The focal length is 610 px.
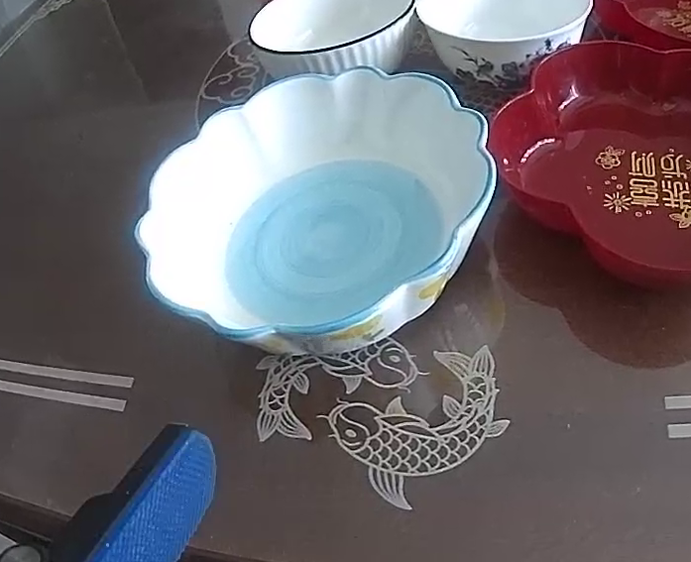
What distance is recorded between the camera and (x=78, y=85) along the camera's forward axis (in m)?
0.534

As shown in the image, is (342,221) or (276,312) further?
(342,221)

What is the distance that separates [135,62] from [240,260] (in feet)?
1.045

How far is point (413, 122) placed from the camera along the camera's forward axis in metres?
0.322

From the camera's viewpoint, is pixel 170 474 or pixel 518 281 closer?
pixel 170 474

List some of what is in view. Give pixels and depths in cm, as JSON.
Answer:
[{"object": "flowered white bowl", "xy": [505, 19], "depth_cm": 38.6}, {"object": "brown table", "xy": [63, 286], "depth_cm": 35.9}, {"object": "ribbed white bowl", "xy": [333, 27], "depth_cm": 41.4}]

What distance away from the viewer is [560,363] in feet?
0.826

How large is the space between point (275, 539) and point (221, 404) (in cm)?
7.2

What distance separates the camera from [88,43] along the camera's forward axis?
0.598m

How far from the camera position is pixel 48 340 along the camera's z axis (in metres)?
0.335

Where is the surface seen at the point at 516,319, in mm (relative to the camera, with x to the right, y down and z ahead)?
(77, 18, 271)

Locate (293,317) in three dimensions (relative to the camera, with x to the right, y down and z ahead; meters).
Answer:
(-0.025, 0.017, 0.289)

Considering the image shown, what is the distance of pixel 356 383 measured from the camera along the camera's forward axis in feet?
0.892

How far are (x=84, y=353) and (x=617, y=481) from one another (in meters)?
0.277

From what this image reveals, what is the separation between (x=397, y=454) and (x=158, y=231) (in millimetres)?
154

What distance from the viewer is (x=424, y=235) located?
301 millimetres

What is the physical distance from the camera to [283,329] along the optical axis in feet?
0.761

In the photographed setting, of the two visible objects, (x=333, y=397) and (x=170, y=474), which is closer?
(x=170, y=474)
